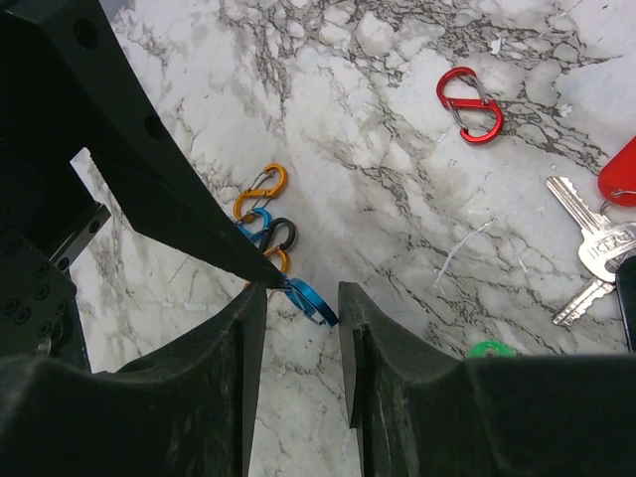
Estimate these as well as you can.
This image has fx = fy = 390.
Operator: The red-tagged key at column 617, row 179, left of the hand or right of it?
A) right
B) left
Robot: A
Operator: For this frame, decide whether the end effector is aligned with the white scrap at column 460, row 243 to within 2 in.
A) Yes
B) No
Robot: B
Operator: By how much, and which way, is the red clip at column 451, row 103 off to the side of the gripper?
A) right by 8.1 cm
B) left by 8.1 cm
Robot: A
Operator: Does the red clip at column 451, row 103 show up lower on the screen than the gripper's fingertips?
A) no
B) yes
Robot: A
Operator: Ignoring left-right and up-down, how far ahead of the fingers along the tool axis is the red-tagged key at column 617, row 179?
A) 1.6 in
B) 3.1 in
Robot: A
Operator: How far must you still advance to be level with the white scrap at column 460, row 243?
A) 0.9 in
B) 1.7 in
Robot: B
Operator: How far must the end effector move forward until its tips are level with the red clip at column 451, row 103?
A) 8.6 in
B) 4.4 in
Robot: B
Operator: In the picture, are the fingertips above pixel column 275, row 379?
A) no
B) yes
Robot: B
